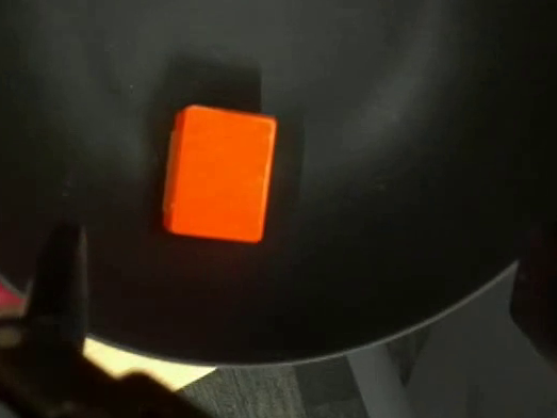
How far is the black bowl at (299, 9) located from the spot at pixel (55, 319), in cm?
Best guess: 14.9 centimetres.

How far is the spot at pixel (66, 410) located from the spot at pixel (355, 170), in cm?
Best guess: 17.5 centimetres.

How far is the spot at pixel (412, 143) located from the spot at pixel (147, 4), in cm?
Best guess: 9.1 centimetres.

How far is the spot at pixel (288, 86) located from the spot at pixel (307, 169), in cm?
Best guess: 2.7 centimetres.

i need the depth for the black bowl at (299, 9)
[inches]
Depth: 9.3 inches.

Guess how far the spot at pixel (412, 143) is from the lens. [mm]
249 millimetres or so.

